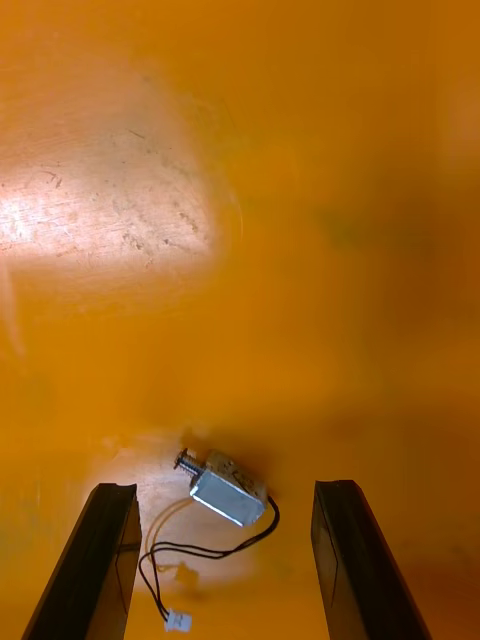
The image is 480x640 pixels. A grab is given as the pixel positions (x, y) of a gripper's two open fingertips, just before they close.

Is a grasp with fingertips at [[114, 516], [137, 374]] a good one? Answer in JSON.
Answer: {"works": false, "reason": "misses"}

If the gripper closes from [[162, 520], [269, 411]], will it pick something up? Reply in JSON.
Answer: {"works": true}

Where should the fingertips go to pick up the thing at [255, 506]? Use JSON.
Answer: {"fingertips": [[188, 509], [254, 436]]}

